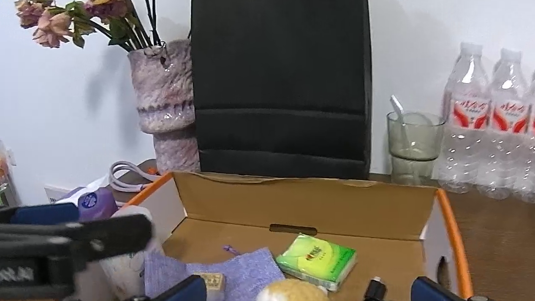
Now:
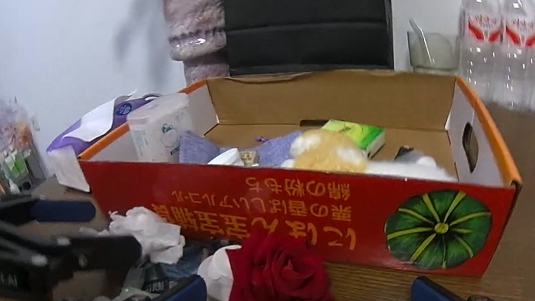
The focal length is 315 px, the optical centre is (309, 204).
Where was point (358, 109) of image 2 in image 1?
[331, 217]
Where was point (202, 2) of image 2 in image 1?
[171, 73]
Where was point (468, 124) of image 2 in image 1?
[443, 258]
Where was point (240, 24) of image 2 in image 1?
[210, 102]
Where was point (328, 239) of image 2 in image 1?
out of view
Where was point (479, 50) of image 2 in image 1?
[462, 136]
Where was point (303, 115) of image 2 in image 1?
[273, 219]
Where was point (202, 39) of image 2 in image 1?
[170, 115]
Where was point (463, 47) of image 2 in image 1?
[445, 133]
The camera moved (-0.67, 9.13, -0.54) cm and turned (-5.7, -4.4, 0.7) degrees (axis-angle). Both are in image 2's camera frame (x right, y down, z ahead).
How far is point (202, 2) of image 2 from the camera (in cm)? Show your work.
In image 1: (171, 73)
Lens distortion: too large to triangulate
Depth ≈ 42.3 cm
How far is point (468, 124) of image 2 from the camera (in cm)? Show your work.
In image 1: (443, 258)
Lens distortion: too large to triangulate
Depth ≈ 24.8 cm
